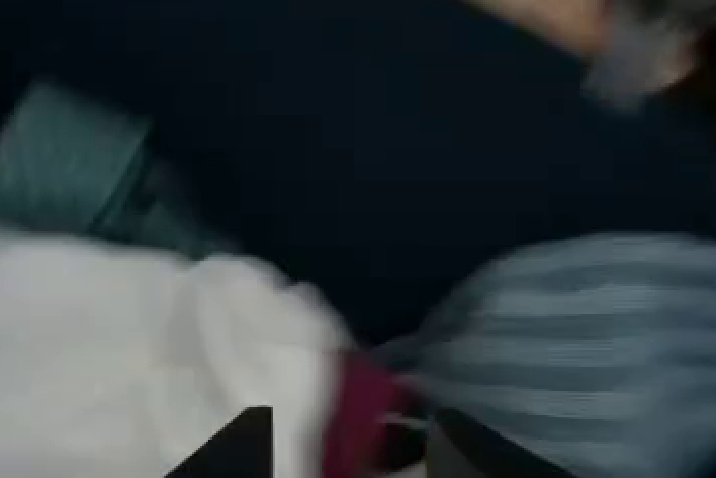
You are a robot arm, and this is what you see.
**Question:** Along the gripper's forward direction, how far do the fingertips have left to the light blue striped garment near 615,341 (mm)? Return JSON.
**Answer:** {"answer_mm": 86}

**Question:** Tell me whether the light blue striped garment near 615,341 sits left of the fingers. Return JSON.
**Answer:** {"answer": false}

